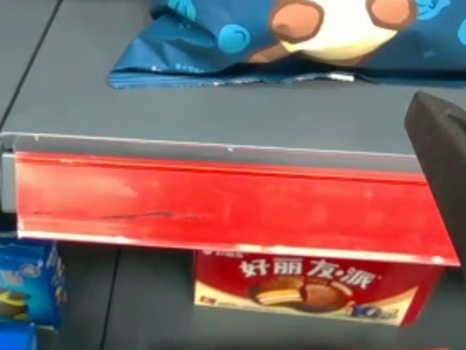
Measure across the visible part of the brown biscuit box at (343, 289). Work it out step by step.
Physical span ≈ 26.6 cm
Endpoints: (195, 281), (428, 295)
Span in pixels = √((428 - 195)² + (295 - 281)²) = 233 px
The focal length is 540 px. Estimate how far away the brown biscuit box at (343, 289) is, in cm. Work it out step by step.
Depth = focal length × physical span / span in pixels = 540 × 26.6 / 233 = 61.6 cm
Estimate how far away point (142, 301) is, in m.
0.67
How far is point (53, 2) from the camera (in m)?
0.35
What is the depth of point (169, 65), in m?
0.28
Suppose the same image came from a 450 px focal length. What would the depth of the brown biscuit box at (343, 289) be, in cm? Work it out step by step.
Depth = focal length × physical span / span in pixels = 450 × 26.6 / 233 = 51.4 cm
